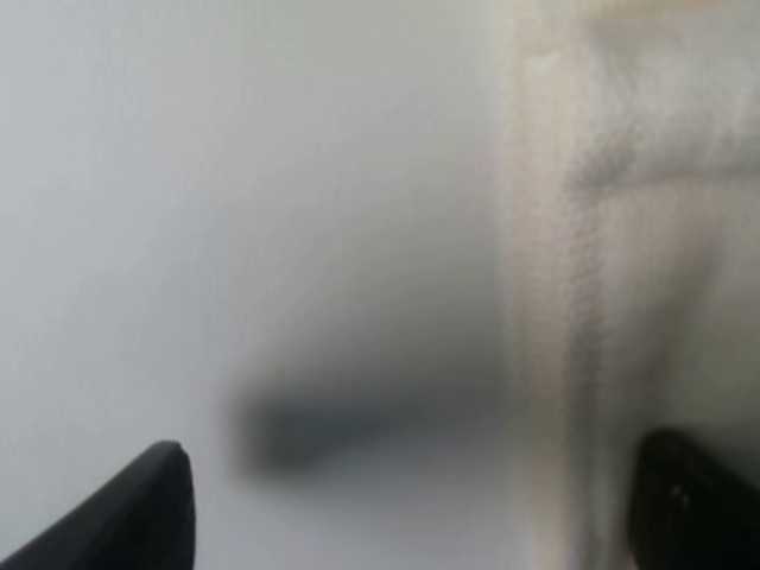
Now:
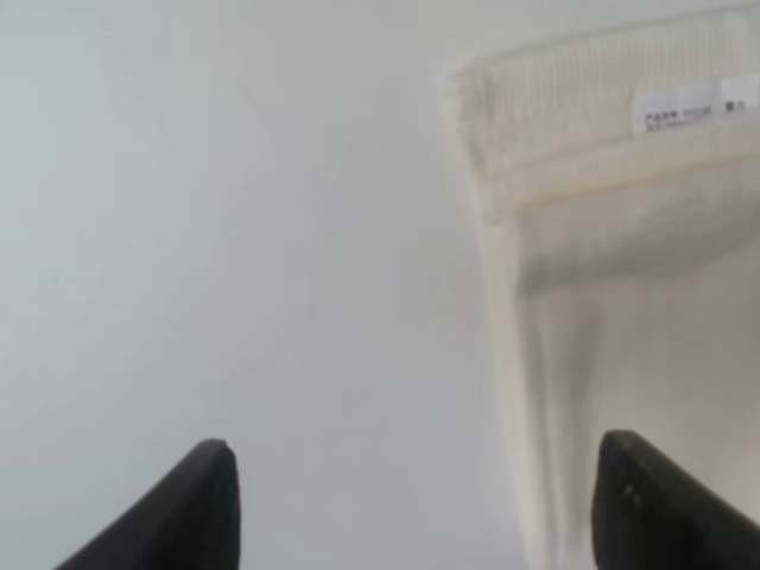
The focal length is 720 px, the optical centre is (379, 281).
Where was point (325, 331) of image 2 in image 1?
[230, 272]
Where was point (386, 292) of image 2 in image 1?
[327, 204]
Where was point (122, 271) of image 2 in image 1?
out of view
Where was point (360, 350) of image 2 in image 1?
[290, 304]
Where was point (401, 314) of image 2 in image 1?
[356, 241]
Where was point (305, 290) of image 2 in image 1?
[188, 201]
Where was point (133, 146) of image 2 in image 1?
out of view
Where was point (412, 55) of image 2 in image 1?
out of view
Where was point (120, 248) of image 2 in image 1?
out of view
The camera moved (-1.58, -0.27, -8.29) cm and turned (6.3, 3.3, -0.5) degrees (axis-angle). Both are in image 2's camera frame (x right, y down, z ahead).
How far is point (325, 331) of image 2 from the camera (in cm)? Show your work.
Same point in image 1: (230, 272)
Lens distortion: small
With the camera's turn undone = (230, 272) rotated by (-6.3, -3.3, 0.5) degrees = (185, 350)
Parallax in x = 185 - 325 = -140 px
Pixels from centre = 185 - 379 = -194 px
Depth = (focal length * move right - pixels from centre * move ahead) / parallax = (720 * (-1.58) - (-194) * (-8.29)) / (-140) = (-1137.6 - 1608.26) / (-140) = -2745.86 / (-140) = 19.6 cm
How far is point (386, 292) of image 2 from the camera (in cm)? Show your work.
Same point in image 1: (327, 204)
Lens distortion: small
With the camera's turn undone = (327, 204) rotated by (-6.3, -3.3, 0.5) degrees = (286, 283)
Parallax in x = 286 - 386 = -100 px
Pixels from centre = 286 - 379 = -93 px
Depth = (focal length * move right - pixels from centre * move ahead) / parallax = (720 * (-1.58) - (-93) * (-8.29)) / (-100) = (-1137.6 - 770.97) / (-100) = -1908.57 / (-100) = 19.1 cm
